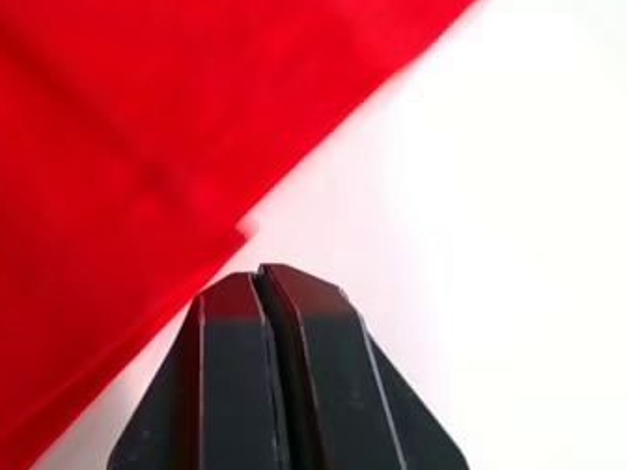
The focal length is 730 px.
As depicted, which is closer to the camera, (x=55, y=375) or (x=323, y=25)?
(x=55, y=375)

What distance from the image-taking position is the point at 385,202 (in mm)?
161

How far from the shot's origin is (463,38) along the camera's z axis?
221mm

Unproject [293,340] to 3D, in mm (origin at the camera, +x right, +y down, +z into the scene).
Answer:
(-2, 10, 71)

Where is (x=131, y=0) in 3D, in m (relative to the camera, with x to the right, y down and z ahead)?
(-0.041, -0.053, 0.163)

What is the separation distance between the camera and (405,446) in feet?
0.208

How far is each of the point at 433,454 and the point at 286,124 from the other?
0.358 ft

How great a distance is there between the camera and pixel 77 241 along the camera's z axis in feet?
0.393

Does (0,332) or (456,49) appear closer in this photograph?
(0,332)

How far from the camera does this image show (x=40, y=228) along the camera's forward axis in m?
0.118

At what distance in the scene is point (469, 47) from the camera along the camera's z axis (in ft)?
0.719

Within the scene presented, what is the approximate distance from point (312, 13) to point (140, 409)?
145mm

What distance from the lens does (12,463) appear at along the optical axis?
0.316ft

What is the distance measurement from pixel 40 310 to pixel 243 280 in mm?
36

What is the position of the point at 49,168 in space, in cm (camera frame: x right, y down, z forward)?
(-4.7, -1.2, 12.7)

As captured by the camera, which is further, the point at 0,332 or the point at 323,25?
the point at 323,25

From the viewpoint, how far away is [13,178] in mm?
121

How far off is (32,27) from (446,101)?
105mm

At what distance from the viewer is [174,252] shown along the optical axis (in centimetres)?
12.9
